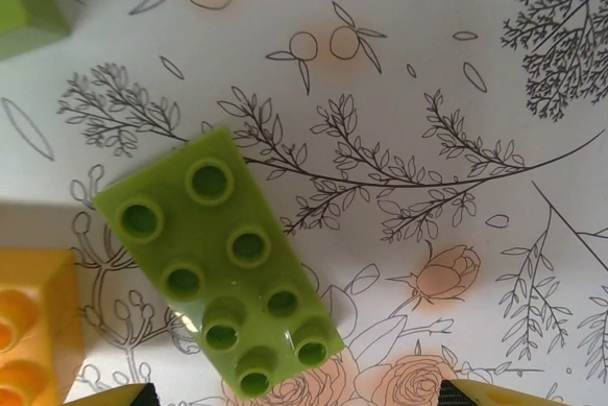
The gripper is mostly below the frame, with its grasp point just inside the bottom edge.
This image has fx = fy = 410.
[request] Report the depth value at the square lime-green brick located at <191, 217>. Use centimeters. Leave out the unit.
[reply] 8.5
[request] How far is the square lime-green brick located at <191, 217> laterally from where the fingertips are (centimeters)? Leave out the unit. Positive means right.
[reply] -2.3
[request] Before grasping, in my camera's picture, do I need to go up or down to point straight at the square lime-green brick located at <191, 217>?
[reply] up
